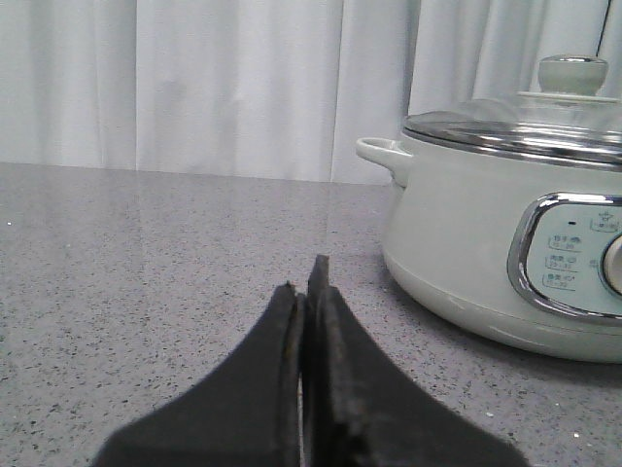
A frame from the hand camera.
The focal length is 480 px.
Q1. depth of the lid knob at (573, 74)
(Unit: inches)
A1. It's roughly 13.7 in from the lens.

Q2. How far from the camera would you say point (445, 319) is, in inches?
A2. 14.2 in.

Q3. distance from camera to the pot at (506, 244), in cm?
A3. Around 29.2 cm.

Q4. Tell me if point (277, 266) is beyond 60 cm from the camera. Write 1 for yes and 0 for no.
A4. 0

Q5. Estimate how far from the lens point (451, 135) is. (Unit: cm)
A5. 31.4 cm, roughly.

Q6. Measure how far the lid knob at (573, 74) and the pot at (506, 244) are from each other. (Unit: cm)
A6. The distance is about 15.0 cm.

